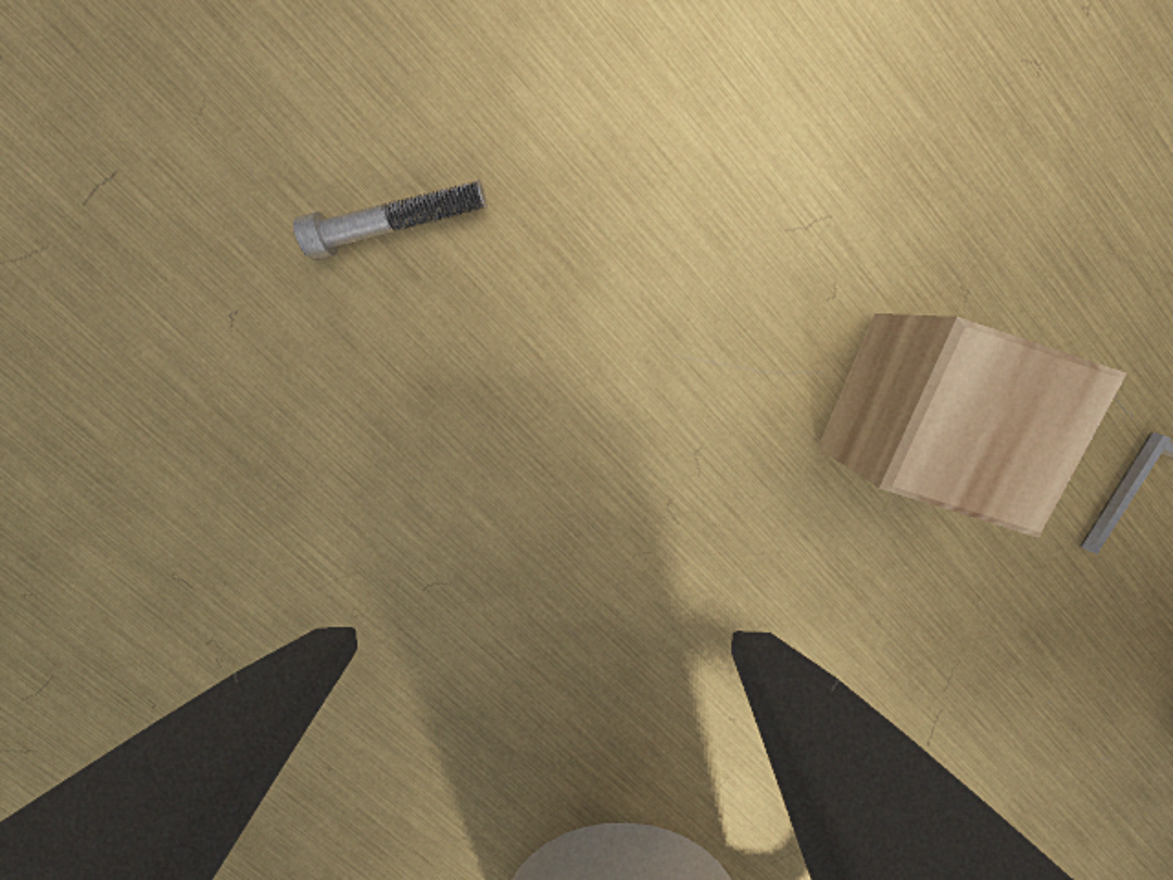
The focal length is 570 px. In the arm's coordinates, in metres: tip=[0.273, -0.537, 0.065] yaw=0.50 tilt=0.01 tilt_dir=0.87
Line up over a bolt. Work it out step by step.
Bolt: at (383, 219)
Going straight down, the gripper lands at: (557, 543)
Offset right in the picture ≈ -0.036 m
Offset up in the picture ≈ 0.076 m
Picture right, in the arm's axes = (cos(yaw), sin(yaw)) = (cos(0.50), sin(0.50)) = (0.878, 0.479)
Picture up, in the arm's axes = (-sin(yaw), cos(yaw)) = (-0.479, 0.878)
Move = offset right × picture right + offset up × picture up = -0.036 × (0.878, 0.479) + 0.076 × (-0.479, 0.878) = (-0.068, 0.049) m
Goal = tip + move = (0.273, -0.537) + (-0.068, 0.049) = (0.205, -0.488) m
Distance to move = √((-0.068)² + 0.049²) = 0.084 m
Lined up before the move (within 0.02 m)? 0.084 ≥ 0.02, so no
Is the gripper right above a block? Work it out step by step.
Block: at (968, 417)
Going straight down, the gripper lands at: (557, 543)
Offset right in the picture ≈ 0.076 m
Offset up in the picture ≈ 0.039 m
Picture right, in the arm's axes = (cos(yaw), sin(yaw)) = (cos(0.50), sin(0.50)) = (0.878, 0.479)
Picture up, in the arm's axes = (-sin(yaw), cos(yaw)) = (-0.479, 0.878)
Move = offset right × picture right + offset up × picture up = 0.076 × (0.878, 0.479) + 0.039 × (-0.479, 0.878) = (0.048, 0.071) m
Goal = tip + move = (0.273, -0.537) + (0.048, 0.071) = (0.321, -0.466) m
Distance to move = √(0.048² + 0.071²) = 0.086 m
Lined up (within 0.02 m)? 0.086 ≥ 0.02, so no
